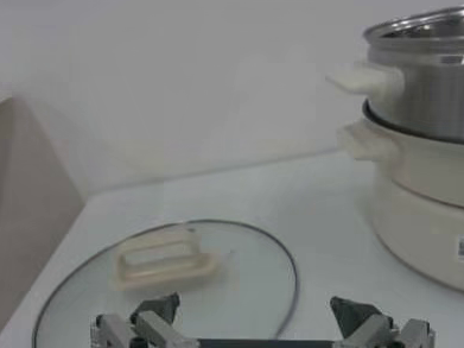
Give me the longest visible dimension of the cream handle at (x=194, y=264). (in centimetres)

8.9 cm

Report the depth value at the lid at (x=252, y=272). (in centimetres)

43.2 cm

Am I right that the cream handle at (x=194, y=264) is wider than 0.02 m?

yes

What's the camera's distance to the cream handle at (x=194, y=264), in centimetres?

40.2 cm

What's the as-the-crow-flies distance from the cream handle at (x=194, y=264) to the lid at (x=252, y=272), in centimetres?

6.9 cm

